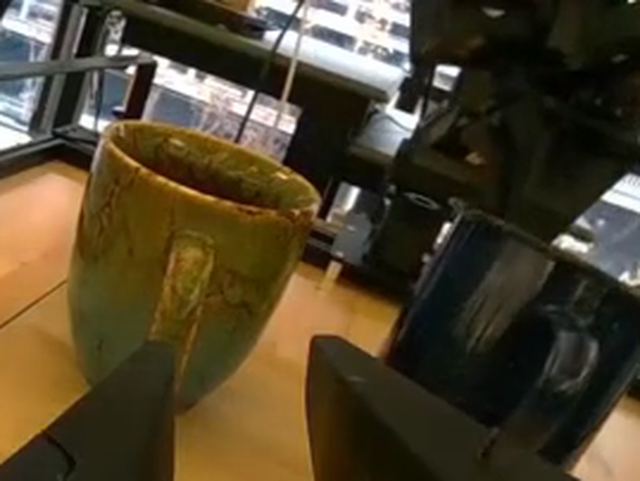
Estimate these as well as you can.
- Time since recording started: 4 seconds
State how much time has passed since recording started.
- 4 seconds have passed since recording started.
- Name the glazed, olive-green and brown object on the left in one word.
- Mug
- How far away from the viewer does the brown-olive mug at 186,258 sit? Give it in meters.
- 0.288 m
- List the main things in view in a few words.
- Two mugs, a wooden surface, dark gripper fingers, windows
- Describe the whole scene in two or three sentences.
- Two ceramic mugs, one olive-brown and one dark blue, stand on a light wooden surface, seen at a tilt. Two dark gripper fingers reach in from the bottom edge. Behind the mugs are dark equipment and bright windows.
